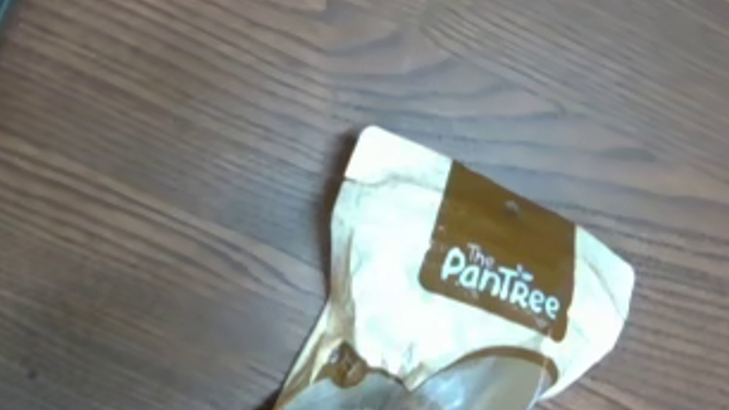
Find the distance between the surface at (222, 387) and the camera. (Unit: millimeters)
362 mm.
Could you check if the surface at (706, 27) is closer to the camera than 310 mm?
No.
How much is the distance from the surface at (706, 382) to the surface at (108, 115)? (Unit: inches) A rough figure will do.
13 in.
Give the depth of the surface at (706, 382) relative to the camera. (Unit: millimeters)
405 mm.
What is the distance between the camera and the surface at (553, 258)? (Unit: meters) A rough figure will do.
0.35 m.
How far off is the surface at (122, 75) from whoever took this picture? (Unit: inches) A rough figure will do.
14 in.
